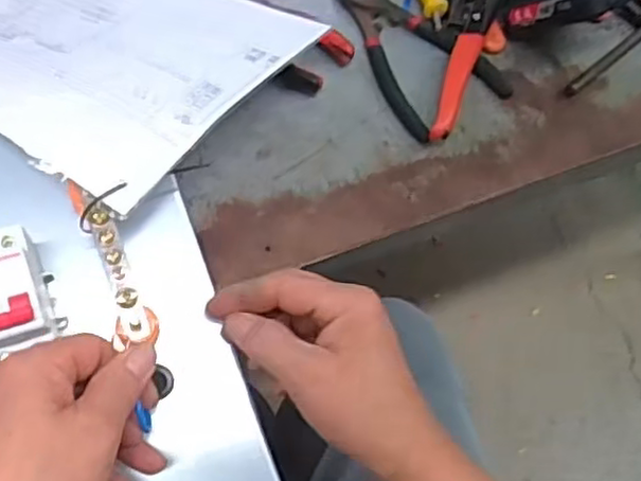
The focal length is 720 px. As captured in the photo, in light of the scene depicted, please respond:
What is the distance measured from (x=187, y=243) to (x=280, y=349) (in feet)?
0.344

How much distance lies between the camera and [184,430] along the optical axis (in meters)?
0.427

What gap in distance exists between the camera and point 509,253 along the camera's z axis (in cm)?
118.7

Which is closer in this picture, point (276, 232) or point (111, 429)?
point (111, 429)

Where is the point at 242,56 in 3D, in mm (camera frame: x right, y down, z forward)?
(-52, -118, 476)

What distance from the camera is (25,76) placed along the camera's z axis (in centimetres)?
44.6

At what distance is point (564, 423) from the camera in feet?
3.587

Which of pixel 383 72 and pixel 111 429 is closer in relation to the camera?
pixel 111 429

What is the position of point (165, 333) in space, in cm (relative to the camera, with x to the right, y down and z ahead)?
(-9.6, 5.8, 43.5)

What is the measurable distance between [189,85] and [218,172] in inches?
2.67

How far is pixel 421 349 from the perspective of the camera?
557 mm

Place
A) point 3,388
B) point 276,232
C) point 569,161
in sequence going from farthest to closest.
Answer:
point 569,161 > point 276,232 > point 3,388

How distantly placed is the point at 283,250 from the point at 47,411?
0.692 ft

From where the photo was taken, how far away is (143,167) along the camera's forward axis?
41.2 centimetres

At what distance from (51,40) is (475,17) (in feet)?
0.989

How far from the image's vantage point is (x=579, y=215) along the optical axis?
1.223m

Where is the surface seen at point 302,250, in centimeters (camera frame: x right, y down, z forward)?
(-1.3, 0.8, 47.7)

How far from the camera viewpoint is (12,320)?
0.348 metres

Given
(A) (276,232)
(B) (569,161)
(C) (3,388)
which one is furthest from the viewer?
(B) (569,161)

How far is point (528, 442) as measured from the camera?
3.522 ft

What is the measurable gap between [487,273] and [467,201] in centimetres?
69.0

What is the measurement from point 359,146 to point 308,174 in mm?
43

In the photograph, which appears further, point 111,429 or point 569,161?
point 569,161
